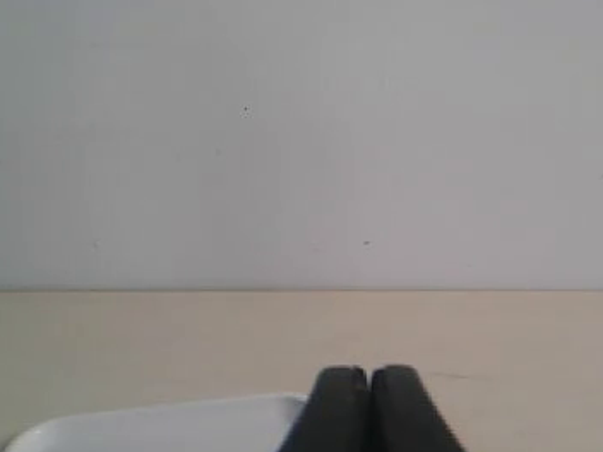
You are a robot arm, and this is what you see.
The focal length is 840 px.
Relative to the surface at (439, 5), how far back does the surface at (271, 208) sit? Roughly 9.7 centimetres
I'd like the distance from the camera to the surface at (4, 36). Roughly 70.1 centimetres
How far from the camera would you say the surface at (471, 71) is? Roughly 64.6 centimetres
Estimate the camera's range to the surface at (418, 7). Roughly 63.3 centimetres
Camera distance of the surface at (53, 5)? Roughly 68.2 centimetres
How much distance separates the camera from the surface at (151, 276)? Roughly 77.7 centimetres
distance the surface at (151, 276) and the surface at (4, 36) Roughly 23.7 centimetres
